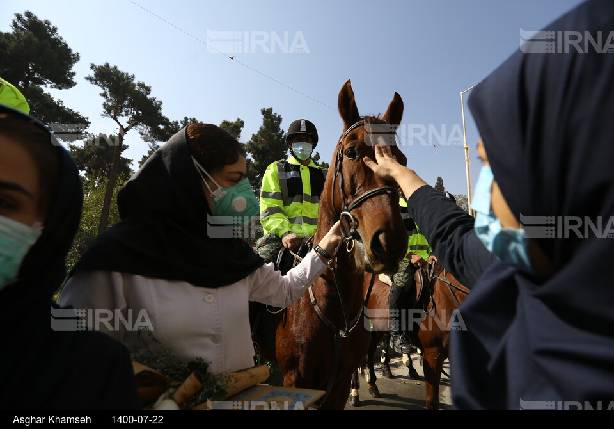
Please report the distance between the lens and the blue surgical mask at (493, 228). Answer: 22.1 in
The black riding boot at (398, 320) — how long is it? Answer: 16.6 in
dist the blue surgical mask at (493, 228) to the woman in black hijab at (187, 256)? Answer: 26.4 in
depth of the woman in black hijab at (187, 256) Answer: 36.4 in
